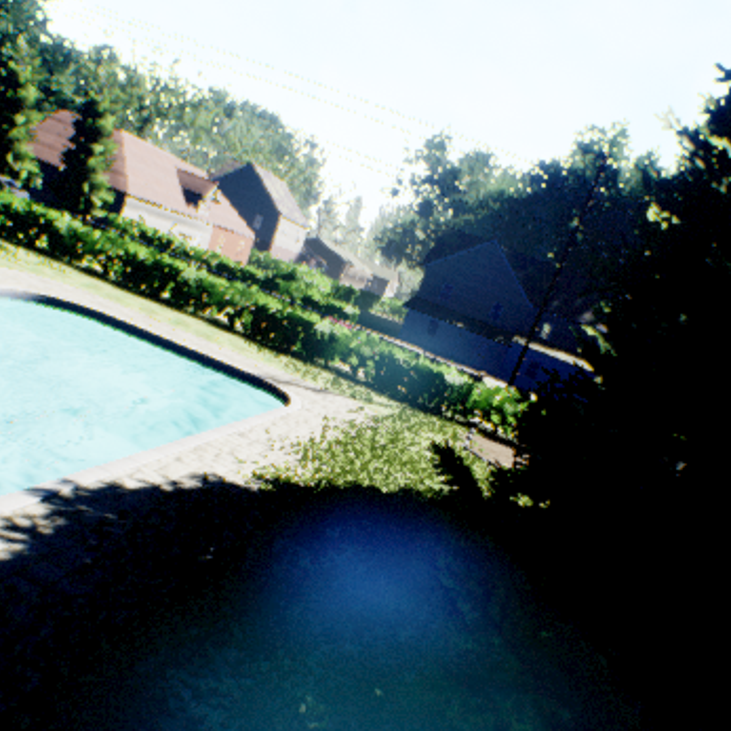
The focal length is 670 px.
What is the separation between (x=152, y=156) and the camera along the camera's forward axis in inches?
2456

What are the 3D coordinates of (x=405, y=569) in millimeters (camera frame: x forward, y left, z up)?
(11108, -684, -3482)

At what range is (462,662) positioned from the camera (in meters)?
8.57

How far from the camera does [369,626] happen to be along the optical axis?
28.5ft

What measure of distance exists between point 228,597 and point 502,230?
7138 centimetres

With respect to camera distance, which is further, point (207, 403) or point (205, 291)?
point (205, 291)

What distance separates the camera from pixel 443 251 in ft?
218

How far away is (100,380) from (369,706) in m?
19.3

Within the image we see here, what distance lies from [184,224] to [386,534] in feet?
182

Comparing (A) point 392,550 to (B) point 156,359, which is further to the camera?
(B) point 156,359

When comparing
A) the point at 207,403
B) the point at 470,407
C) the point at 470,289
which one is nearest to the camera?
the point at 207,403

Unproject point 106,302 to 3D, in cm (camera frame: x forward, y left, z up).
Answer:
(2571, 955, 223)

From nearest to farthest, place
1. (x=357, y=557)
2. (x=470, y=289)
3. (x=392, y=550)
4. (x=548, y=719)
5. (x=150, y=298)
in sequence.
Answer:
(x=548, y=719) → (x=357, y=557) → (x=392, y=550) → (x=150, y=298) → (x=470, y=289)

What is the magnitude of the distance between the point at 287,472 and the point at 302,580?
465 cm

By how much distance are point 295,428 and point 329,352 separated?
12175 mm

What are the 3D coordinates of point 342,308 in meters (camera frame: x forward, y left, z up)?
(47.07, 1.54, 3.72)

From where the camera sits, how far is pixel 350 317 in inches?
1843

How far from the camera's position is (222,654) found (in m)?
7.09

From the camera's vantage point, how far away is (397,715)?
6.92m

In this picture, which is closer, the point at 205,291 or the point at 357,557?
the point at 357,557

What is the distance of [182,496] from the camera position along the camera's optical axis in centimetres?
1081

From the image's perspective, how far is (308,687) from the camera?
700 centimetres

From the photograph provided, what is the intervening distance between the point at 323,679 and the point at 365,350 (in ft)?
73.3
